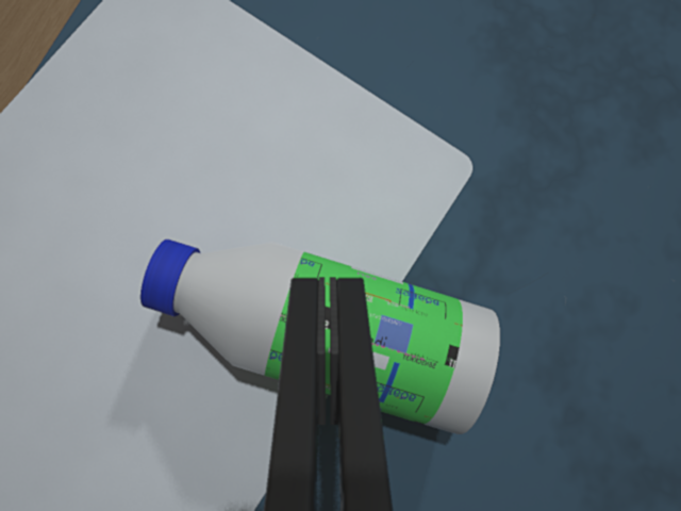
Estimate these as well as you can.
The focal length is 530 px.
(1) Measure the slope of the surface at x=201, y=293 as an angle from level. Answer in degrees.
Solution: around 29 deg
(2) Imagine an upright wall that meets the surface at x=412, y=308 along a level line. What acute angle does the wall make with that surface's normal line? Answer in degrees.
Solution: around 32 deg
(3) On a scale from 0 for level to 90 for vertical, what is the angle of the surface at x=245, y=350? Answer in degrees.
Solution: around 47 deg
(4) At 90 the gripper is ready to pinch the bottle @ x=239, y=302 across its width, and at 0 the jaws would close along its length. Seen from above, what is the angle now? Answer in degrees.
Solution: around 17 deg
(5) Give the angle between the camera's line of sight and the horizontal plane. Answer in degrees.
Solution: around 78 deg
